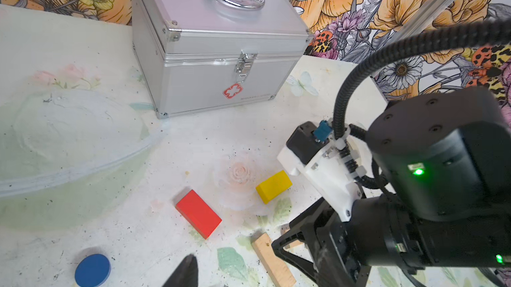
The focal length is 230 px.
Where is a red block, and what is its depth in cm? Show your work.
Pixel: (192, 207)
Endpoints: (183, 197), (214, 230)
Apparent span = sqrt((214 - 183)^2 + (230 - 197)^2) = 45 px
Actual span: about 5.9 cm
Distance from the camera = focal length * actual span / apparent span = 230 * 5.9 / 45 = 30.2 cm
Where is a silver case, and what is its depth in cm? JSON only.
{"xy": [190, 58], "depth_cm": 29.9}
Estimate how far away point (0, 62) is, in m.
0.318
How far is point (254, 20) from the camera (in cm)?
33.6
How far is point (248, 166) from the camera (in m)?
0.400
